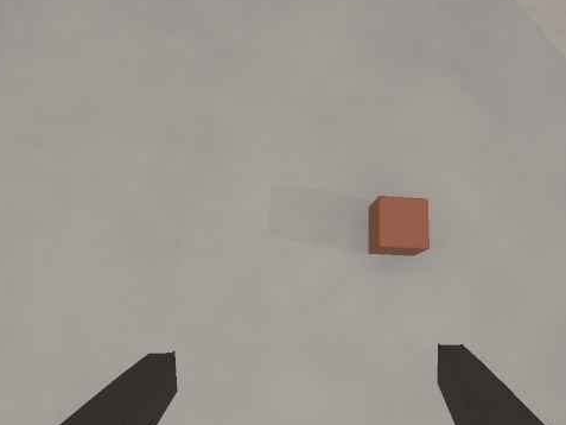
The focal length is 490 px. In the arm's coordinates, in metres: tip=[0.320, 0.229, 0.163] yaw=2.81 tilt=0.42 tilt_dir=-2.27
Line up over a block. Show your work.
Block: at (398, 226)
Where the gripper would land: (285, 351)
Error right in the picture ~ 0.063 m
Error up in the picture ~ 0.068 m
Picture right, in the arm's axes = (cos(yaw), sin(yaw)) = (cos(2.81), sin(2.81)) = (-0.946, 0.326)
Picture up, in the arm's axes = (-sin(yaw), cos(yaw)) = (-0.326, -0.946)
Move = error right * picture right + error up * picture up = 0.063 * (-0.946, 0.326) + 0.068 * (-0.326, -0.946) = (-0.082, -0.044) m
New position = tip + move = (0.320, 0.229) + (-0.082, -0.044) = (0.238, 0.185) m
Length of the move = sqrt((-0.082)**2 + (-0.044)**2) = 0.093 m
Lined up to begin with (within 0.02 m)? 0.093 >= 0.02, so no
